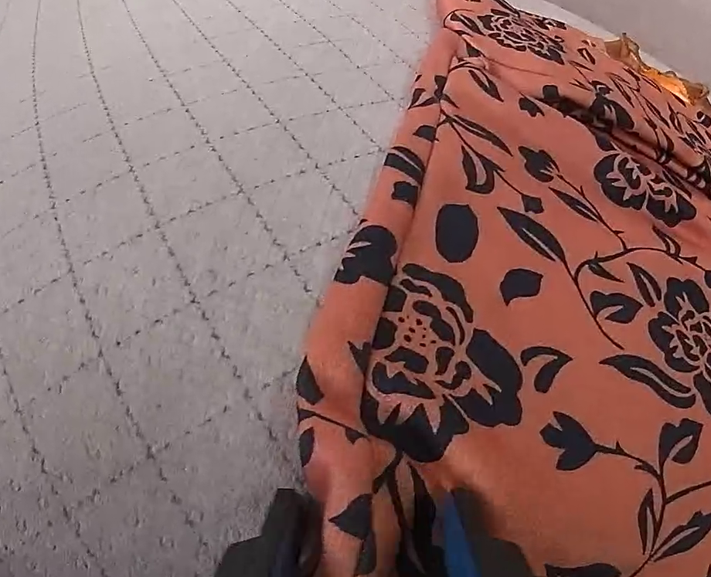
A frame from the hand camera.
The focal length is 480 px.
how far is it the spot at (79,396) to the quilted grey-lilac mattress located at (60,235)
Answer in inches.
About 2.8 inches, straight-line.
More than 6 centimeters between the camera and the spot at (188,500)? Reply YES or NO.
YES.
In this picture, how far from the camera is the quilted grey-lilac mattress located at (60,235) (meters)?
Roughly 0.160 meters.
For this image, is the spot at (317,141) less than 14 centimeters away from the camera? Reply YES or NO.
NO.
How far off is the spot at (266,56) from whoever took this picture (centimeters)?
Roughly 24.8 centimeters from the viewpoint.
